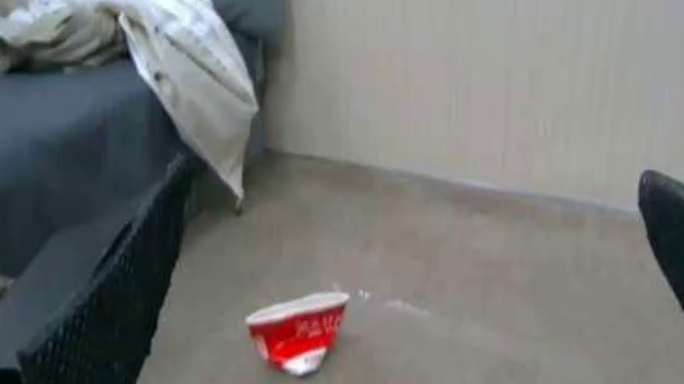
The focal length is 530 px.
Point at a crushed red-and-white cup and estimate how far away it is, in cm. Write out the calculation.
Location: (293, 333)
Endpoints: (258, 348), (339, 326)
Span in pixels = √((339 - 258)² + (348 - 326)²) = 84 px
True span ≈ 13.2 cm
Depth = focal length × true span / span in pixels = 530 × 13.2 / 84 = 83.3 cm
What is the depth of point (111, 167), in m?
0.919
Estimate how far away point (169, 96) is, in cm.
101.2
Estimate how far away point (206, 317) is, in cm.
94.0
